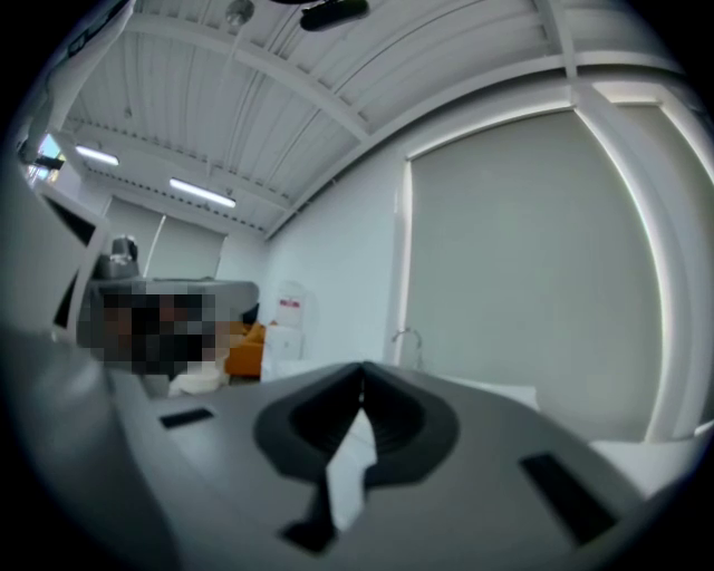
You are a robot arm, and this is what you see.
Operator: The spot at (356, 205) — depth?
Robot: 4.9 ft
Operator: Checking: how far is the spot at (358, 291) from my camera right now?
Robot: 3.9 ft
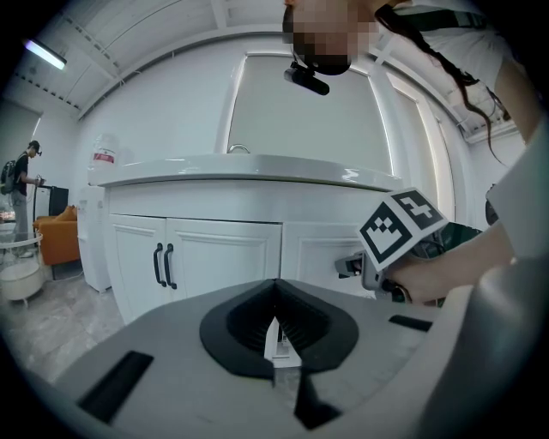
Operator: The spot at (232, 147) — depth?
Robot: 2.0 ft
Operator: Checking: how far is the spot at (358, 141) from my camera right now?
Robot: 3.1 ft
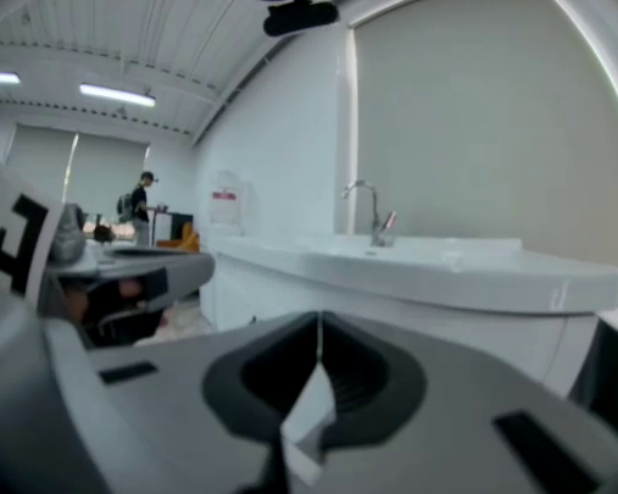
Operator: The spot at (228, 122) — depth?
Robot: 6.8 ft
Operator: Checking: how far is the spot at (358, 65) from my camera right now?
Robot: 2.9 ft
